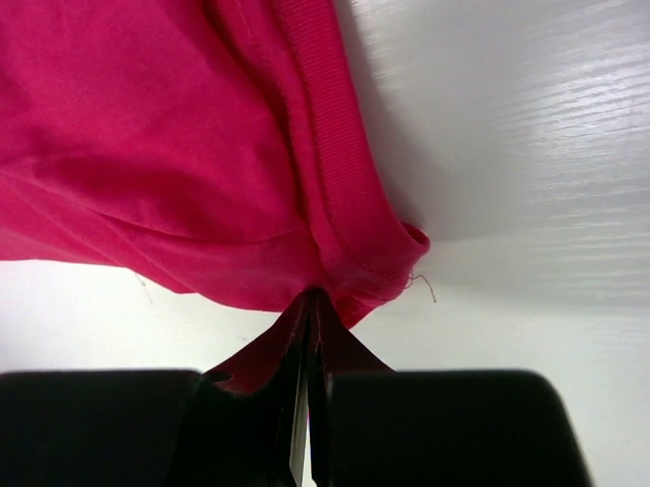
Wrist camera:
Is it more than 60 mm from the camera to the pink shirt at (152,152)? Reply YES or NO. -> YES
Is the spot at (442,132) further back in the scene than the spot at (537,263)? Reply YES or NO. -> NO
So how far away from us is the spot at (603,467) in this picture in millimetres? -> 211
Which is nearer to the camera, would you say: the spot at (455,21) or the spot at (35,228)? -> spot at (455,21)
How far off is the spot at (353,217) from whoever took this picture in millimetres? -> 127
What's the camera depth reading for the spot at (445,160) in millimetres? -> 123
